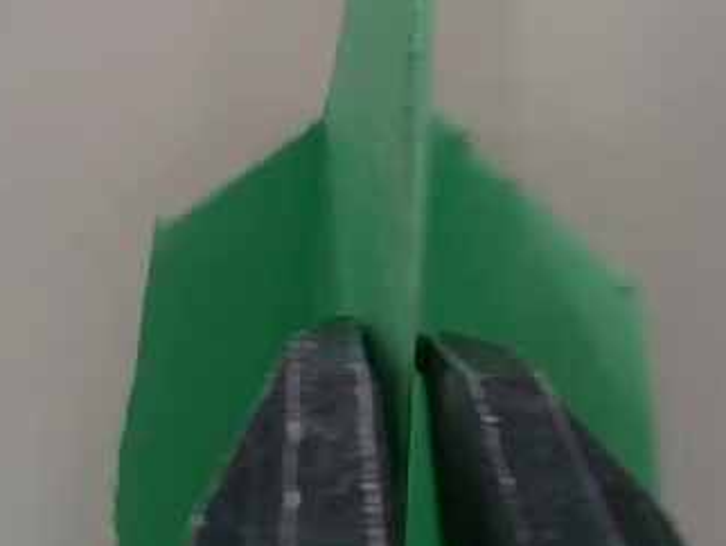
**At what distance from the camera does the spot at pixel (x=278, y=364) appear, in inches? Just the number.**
3.1

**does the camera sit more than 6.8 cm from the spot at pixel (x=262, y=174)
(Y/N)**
Y

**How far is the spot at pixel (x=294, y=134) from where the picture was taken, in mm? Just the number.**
143

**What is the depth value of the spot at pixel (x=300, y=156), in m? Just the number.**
0.142

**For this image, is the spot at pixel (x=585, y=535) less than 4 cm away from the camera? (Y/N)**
N

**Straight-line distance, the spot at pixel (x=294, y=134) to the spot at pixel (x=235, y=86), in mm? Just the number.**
13

